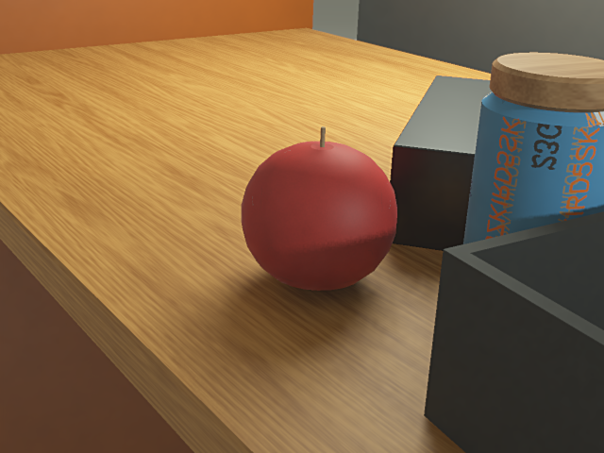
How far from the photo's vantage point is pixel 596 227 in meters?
0.318

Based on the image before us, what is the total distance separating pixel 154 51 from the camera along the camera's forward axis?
3.270ft

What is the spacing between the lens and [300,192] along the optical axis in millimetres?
372

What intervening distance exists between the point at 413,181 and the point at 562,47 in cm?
63.5

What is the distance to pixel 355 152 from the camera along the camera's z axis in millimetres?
396

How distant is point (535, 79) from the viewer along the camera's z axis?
335mm

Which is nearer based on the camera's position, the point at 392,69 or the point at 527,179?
the point at 527,179

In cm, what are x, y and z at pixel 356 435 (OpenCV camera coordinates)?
(2.1, 8.2, 30.4)

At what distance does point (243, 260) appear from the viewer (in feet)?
1.459

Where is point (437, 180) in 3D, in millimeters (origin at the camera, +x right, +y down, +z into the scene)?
(78, -26, 449)

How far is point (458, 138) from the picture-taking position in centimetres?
46.5

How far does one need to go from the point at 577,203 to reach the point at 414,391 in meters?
0.112

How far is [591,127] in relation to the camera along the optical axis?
0.336m

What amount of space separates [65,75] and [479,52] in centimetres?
57.5

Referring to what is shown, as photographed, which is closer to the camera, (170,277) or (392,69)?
(170,277)

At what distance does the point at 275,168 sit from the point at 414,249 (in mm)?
122

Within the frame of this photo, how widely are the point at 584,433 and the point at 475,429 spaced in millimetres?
54

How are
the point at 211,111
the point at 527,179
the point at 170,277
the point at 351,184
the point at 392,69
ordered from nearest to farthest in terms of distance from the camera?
the point at 527,179
the point at 351,184
the point at 170,277
the point at 211,111
the point at 392,69

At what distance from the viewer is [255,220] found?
385mm

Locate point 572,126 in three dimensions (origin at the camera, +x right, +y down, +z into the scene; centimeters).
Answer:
(11.7, -4.3, 33.5)

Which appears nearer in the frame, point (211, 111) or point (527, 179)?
point (527, 179)

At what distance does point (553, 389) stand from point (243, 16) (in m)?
0.969

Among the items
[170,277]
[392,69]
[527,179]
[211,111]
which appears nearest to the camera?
[527,179]
